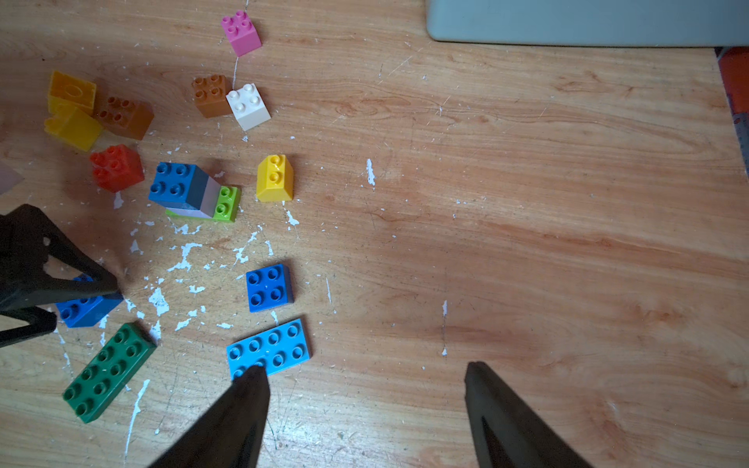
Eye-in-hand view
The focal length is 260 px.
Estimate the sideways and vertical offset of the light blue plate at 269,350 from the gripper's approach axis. Left: 81 millimetres, down: 92 millimetres
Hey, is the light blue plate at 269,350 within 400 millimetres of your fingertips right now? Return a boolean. True
